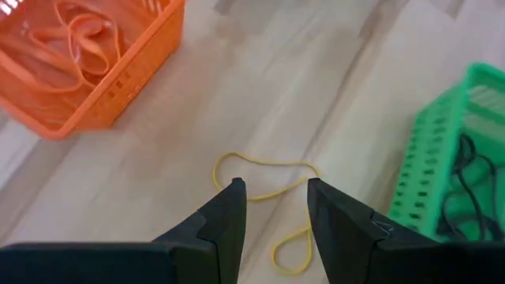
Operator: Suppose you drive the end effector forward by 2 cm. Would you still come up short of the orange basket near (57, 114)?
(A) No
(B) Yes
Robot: B
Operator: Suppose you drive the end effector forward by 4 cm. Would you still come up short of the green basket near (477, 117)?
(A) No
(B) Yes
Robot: B
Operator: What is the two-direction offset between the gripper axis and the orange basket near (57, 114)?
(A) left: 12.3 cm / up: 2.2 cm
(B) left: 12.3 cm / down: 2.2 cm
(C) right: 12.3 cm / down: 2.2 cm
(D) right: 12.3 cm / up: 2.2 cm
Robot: A
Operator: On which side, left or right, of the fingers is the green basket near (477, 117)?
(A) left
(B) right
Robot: B
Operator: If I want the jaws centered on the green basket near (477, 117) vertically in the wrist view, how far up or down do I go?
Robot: Up: 1.2 cm.
